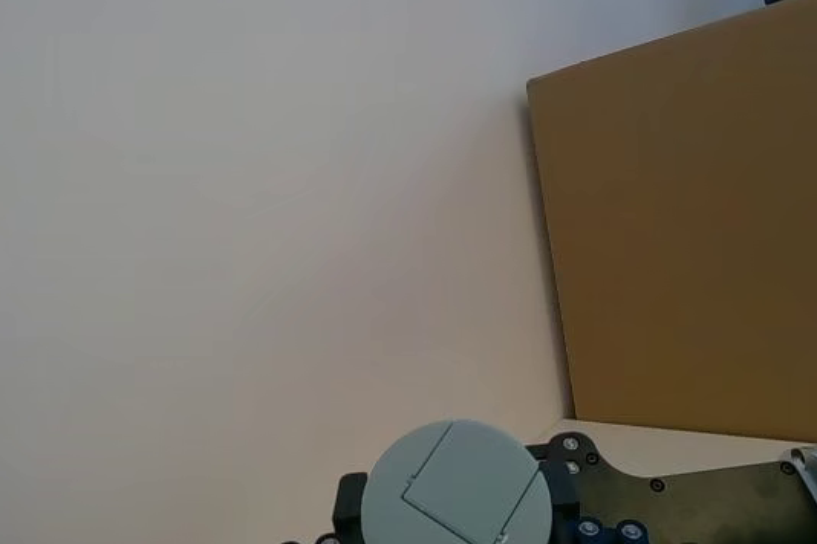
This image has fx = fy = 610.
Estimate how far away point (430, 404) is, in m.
0.721
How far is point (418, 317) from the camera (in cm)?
70.8
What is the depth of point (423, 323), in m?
0.715
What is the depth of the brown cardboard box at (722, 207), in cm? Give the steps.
Actual size ≈ 52.4 cm
Opposite edges: (722, 22), (722, 431)
Size in the image = 431 − 22 = 409 px
Depth = focal length × actual size ÷ size in the image = 610 × 52.4 ÷ 409 = 78.2 cm
